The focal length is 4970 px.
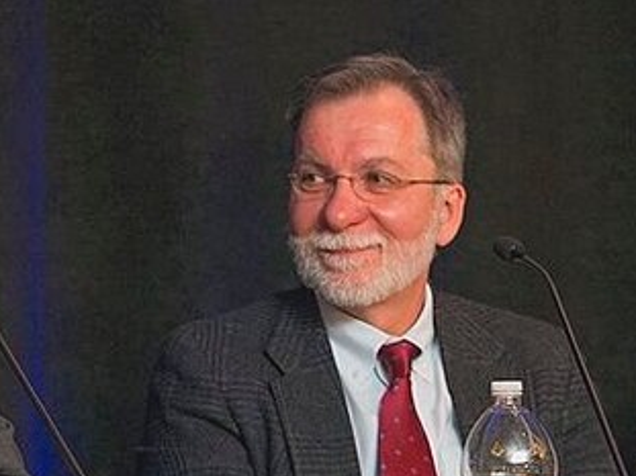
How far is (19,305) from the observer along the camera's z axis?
7.53 metres

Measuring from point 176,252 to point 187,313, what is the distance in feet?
0.32

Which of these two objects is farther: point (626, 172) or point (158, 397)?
point (626, 172)

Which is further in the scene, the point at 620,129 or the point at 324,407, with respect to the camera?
the point at 620,129

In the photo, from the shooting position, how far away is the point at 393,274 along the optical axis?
22.2 ft

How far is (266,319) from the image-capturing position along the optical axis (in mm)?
6804

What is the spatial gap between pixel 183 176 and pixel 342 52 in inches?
15.8

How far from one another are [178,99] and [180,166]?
104 millimetres

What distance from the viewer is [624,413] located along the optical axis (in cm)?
821

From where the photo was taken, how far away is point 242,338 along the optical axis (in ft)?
22.1

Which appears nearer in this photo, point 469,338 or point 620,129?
point 469,338

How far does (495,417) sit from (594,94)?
218 cm

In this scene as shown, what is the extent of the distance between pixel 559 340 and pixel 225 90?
884 mm

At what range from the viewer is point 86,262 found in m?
7.60

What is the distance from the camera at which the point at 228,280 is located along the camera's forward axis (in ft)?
25.6

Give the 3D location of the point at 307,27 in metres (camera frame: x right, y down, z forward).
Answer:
(-0.02, -0.33, 7.87)

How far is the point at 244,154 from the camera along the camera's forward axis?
25.5ft

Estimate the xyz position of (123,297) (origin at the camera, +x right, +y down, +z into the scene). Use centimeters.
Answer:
(-30, 9, 765)

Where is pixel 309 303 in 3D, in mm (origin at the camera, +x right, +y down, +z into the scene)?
(-11, 91, 6894)

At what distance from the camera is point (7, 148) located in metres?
7.47

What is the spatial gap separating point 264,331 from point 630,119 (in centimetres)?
170
